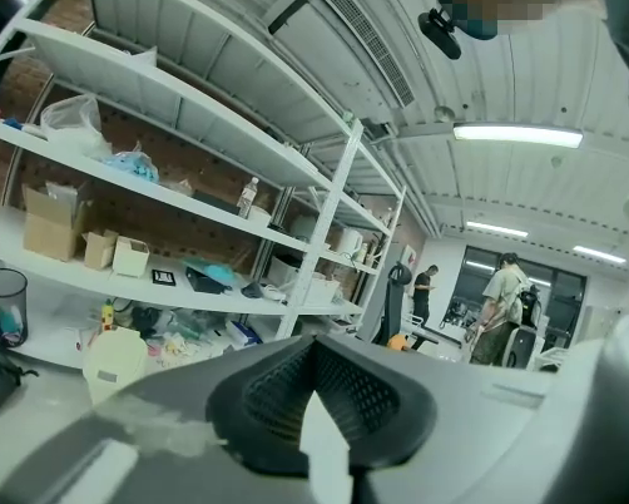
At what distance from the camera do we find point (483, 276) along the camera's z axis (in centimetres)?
400.5

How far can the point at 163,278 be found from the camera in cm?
75.1

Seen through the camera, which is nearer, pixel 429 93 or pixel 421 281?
pixel 429 93

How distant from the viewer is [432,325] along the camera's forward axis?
429.4cm

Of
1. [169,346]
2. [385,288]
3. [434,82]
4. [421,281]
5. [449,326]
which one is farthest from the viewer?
[449,326]

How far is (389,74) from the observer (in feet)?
3.716

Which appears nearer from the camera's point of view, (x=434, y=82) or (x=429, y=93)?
(x=434, y=82)

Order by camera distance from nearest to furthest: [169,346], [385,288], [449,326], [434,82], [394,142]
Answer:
[169,346] → [434,82] → [394,142] → [385,288] → [449,326]

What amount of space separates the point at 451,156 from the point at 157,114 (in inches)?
127.02

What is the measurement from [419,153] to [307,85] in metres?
2.299

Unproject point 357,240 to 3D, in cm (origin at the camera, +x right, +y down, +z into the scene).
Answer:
(38.3, -10.3, 165.0)

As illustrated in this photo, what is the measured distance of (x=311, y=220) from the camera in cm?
165.8

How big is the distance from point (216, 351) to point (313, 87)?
7.549ft

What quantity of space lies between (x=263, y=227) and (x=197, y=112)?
66.0cm

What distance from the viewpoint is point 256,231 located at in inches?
34.63

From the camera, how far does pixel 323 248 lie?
1.281 metres

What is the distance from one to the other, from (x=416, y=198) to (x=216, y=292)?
3.387 m

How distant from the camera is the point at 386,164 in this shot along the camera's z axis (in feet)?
7.709

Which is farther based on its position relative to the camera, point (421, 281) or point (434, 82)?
point (421, 281)

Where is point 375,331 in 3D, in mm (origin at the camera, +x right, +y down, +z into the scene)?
(814, 1074, 2409)

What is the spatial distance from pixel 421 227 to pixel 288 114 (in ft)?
14.192

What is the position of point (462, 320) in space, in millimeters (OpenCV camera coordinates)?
(3751, 1778, 4013)

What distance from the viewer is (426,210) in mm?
3260
